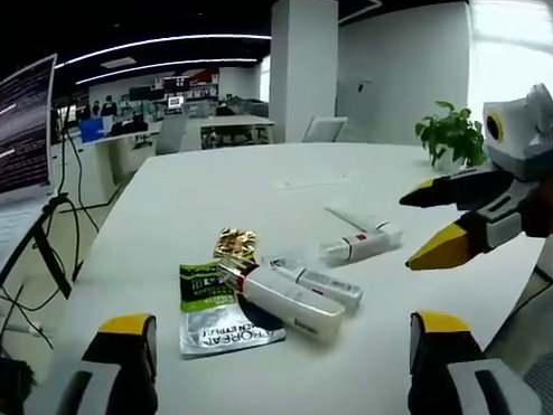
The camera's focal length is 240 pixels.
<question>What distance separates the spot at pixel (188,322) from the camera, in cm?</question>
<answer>Around 24.5 cm.</answer>
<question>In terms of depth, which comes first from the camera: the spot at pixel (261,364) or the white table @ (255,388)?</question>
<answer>The white table @ (255,388) is closer.</answer>
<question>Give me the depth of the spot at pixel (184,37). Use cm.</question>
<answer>Estimated at 370.3 cm.</answer>
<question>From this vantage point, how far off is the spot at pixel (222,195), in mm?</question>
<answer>Roughly 600 mm.</answer>
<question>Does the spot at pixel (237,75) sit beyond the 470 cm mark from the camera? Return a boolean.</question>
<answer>true</answer>
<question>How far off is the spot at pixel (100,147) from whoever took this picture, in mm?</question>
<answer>Around 1988 mm.</answer>
